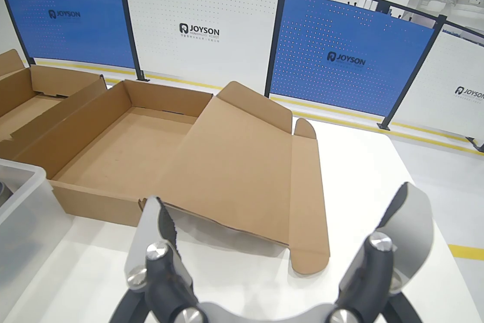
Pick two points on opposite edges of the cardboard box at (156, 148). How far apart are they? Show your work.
True size ≈ 48.1 cm
Edges: (58, 123), (322, 191)
Size in pixels = sqrt((322 - 58)^2 + (191 - 123)^2) = 273 px
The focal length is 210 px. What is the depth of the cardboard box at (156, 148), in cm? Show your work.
Depth = focal length * true size / size in pixels = 210 * 48.1 / 273 = 37.0 cm
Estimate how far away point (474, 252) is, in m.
1.322
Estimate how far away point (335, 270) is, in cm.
29.7
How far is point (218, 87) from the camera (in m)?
2.380
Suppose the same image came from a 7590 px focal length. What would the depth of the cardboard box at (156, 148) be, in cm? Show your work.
Depth = focal length * true size / size in pixels = 7590 * 48.1 / 273 = 1337.3 cm
